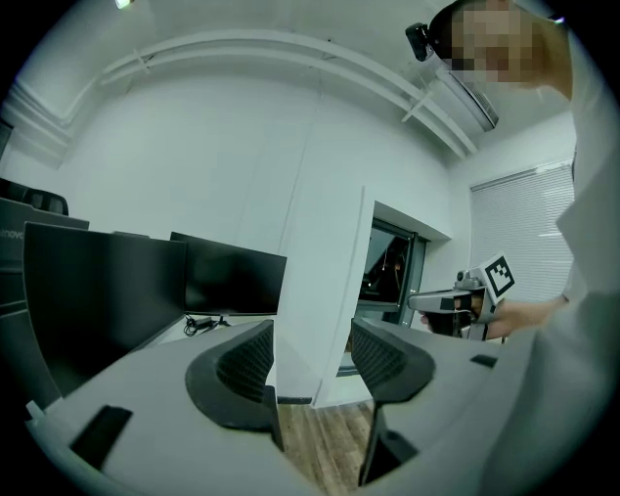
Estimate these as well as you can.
Camera distance of point (228,269)? Tell me briefly.
66.5 cm, roughly.

Please estimate how far point (230,239) lies from point (265,142). Answer in a sentence.
They're about 72.4 cm apart.

Give the range difference of point (265,142) relative to point (176,205). Answer in a sentence.
The gap is 13.8 cm.

distance from camera to point (373,231)? Tell me briefly.
Roughly 137.3 cm.

